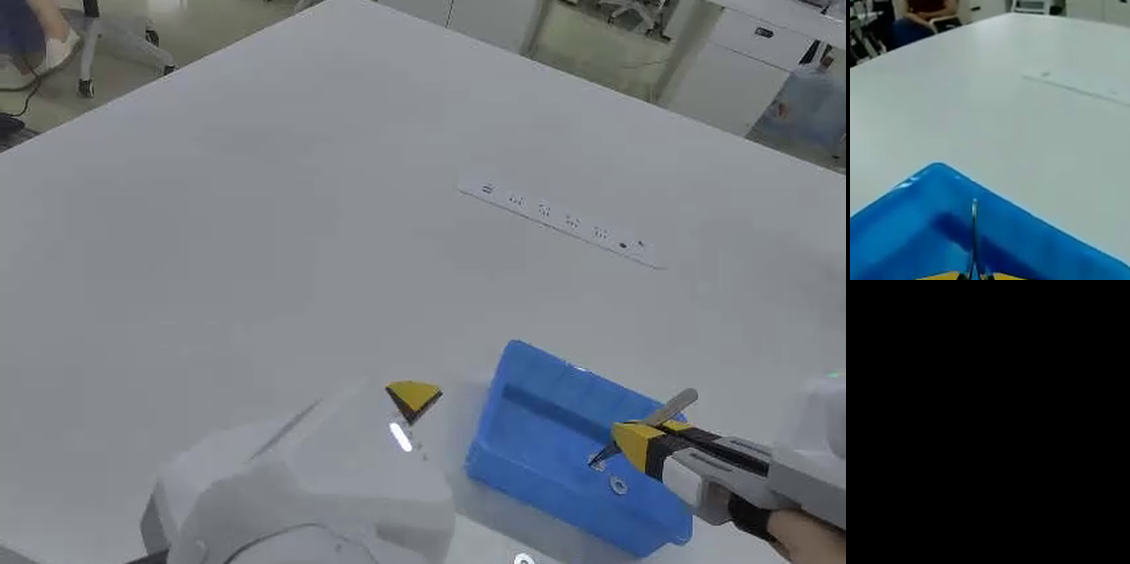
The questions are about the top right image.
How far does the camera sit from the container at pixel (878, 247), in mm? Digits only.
186
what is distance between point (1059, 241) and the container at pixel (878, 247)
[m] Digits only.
0.132
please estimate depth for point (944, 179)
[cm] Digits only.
20.9
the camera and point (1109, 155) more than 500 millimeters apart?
No.
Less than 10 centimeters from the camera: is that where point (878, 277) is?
No.
